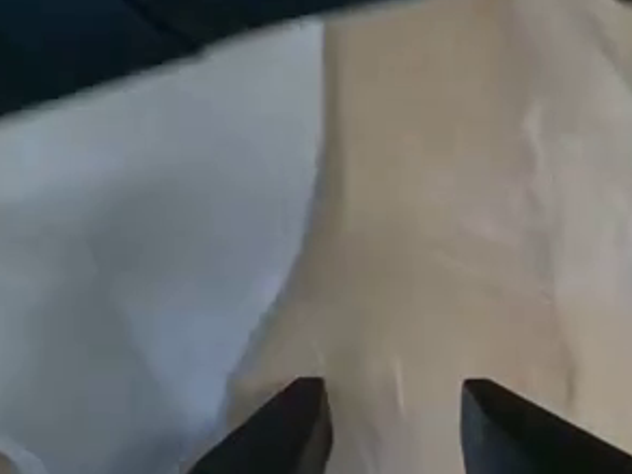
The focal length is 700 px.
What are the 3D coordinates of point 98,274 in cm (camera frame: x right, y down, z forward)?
(-2.8, 0.5, 9.1)

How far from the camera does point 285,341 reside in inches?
4.13

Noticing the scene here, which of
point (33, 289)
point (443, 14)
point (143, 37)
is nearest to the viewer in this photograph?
point (143, 37)

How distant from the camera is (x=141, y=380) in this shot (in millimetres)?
91

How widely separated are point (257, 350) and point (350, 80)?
51mm

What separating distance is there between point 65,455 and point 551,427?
0.059 metres

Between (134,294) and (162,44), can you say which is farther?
(134,294)

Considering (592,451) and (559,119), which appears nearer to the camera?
(592,451)

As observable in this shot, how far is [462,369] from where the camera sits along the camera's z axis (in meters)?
0.125

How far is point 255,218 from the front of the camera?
107 mm

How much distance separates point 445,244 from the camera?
129 millimetres

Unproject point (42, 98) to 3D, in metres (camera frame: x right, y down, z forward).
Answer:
(-0.025, -0.013, 0.065)

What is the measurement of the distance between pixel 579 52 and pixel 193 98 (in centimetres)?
10.5

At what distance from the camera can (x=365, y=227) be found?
4.68 inches

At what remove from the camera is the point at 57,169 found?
3.59 inches

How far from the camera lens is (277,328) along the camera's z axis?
0.343 feet

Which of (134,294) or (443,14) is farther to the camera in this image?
(443,14)

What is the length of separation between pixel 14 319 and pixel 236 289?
3.1 centimetres

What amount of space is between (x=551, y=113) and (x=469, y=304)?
5.4 cm

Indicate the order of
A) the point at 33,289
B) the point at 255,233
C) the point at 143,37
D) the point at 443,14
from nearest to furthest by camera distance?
the point at 143,37
the point at 33,289
the point at 255,233
the point at 443,14

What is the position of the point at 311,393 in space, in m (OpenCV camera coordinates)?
(-0.001, 0.022, 0.097)

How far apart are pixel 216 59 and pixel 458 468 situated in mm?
79

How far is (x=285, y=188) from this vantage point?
0.111m
